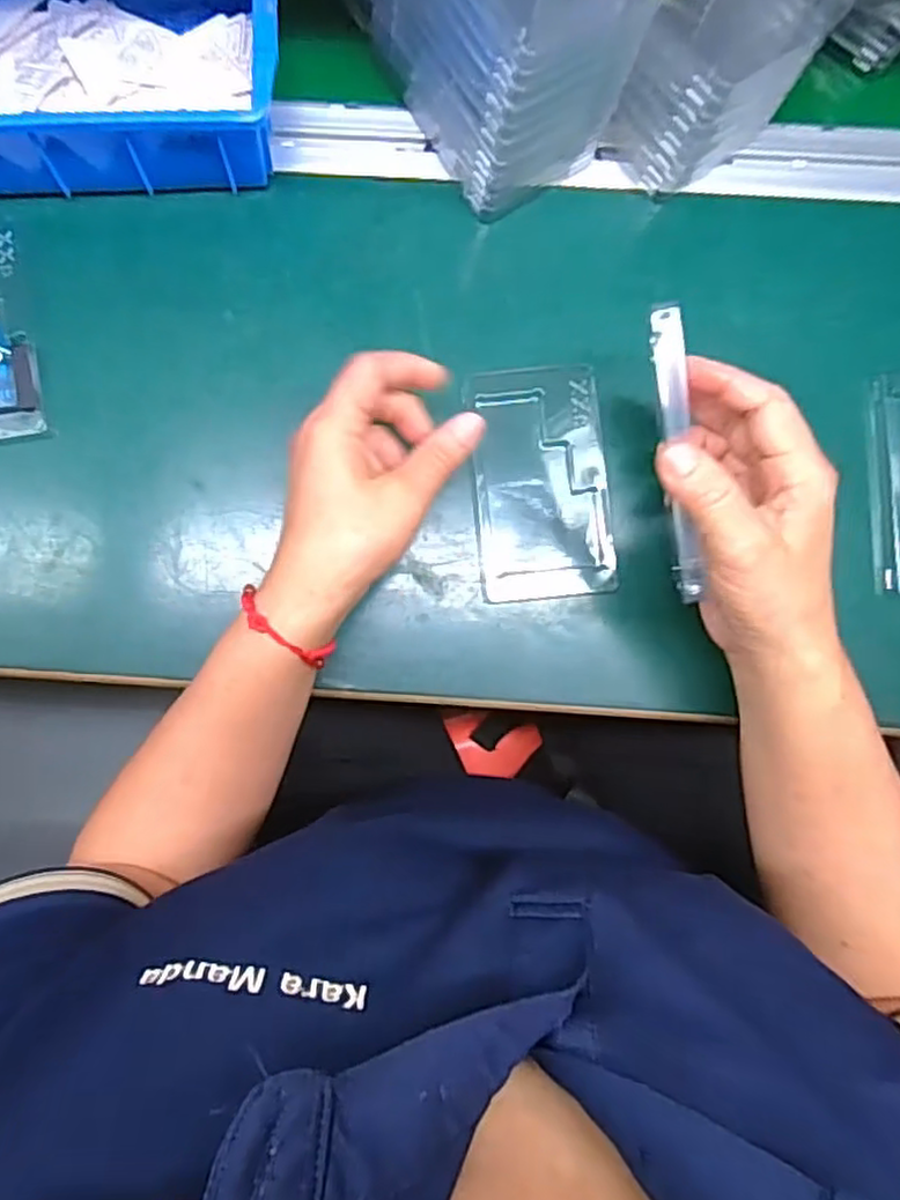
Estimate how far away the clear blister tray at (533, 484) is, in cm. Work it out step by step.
Edges: (526, 369), (550, 600)
Actual size ~ 13.0 cm
Size in pixels = sqrt((550 - 526)**2 + (600 - 369)**2) = 232 px
Focal length ~ 760 px
Depth = focal length * actual size / size in pixels = 760 * 13.0 / 232 = 42.6 cm
